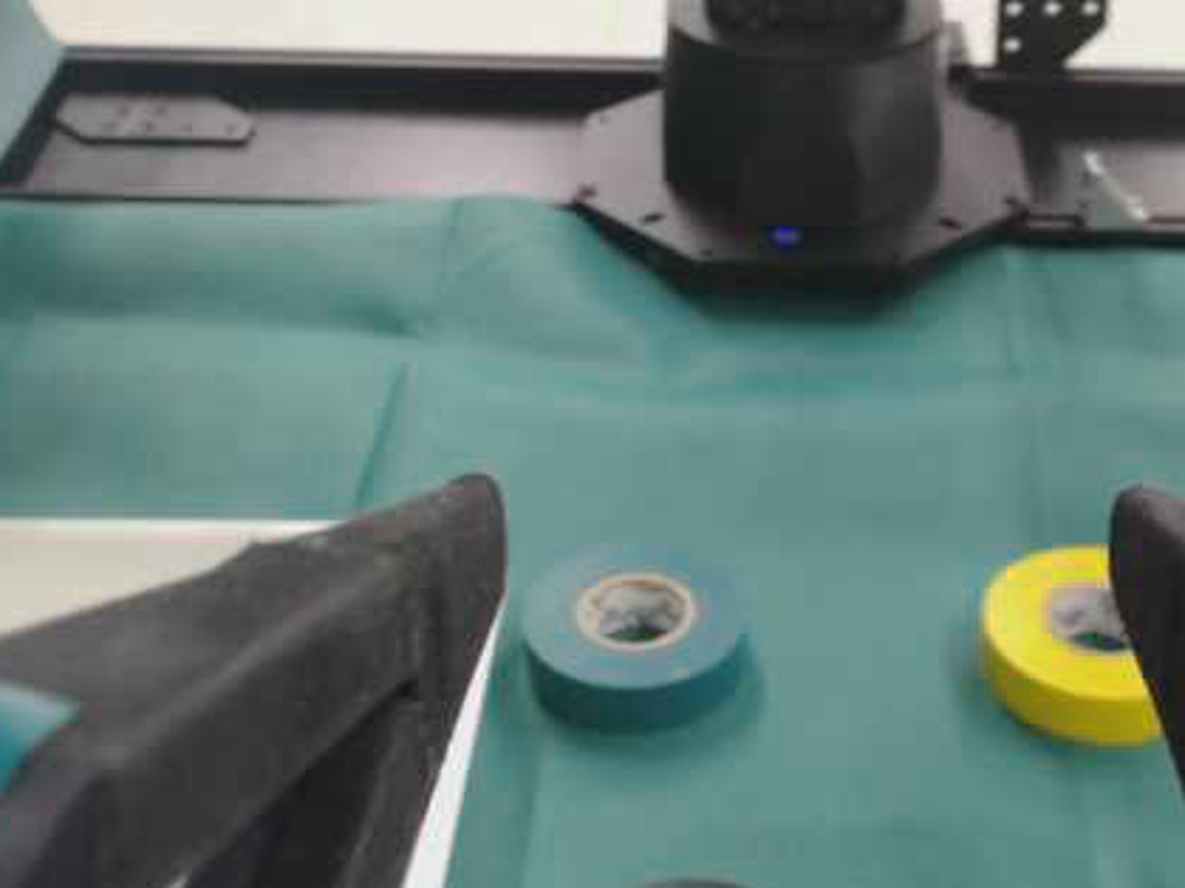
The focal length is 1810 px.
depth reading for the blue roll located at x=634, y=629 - 0.584 meters
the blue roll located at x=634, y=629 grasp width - 0.067 meters
